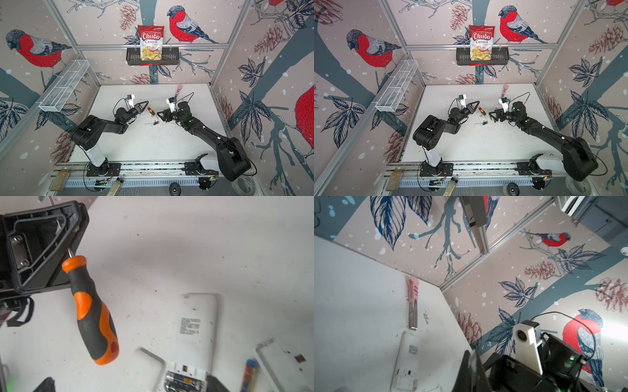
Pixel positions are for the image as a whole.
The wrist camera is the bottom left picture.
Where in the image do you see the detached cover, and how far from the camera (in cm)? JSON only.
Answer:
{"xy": [149, 368], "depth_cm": 27.3}

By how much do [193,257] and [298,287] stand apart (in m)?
0.14

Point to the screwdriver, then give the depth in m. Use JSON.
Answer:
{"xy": [92, 316], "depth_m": 0.135}

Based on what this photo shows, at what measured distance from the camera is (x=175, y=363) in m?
0.26

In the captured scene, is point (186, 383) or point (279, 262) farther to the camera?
point (279, 262)

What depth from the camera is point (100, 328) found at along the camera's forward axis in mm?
135

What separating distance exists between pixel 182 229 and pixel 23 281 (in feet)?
0.98

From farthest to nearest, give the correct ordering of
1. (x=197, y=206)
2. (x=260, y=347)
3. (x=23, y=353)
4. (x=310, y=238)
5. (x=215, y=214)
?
(x=23, y=353), (x=197, y=206), (x=215, y=214), (x=310, y=238), (x=260, y=347)

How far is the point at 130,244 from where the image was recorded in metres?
0.43

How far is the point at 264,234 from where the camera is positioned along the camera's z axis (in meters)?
0.30

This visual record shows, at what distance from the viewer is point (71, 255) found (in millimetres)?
145

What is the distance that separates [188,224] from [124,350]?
0.25 m

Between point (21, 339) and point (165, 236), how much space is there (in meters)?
0.44

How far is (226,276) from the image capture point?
29.4cm

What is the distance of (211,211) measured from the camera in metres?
0.36

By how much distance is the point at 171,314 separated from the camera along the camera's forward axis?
308mm

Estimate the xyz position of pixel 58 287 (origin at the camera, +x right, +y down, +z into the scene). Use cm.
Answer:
(-9.7, -0.5, 17.5)

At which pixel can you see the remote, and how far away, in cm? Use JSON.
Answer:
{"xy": [194, 334], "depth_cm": 25.9}

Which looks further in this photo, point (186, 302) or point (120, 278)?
point (120, 278)

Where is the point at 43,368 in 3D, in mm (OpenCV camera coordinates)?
(-242, 146, 387)
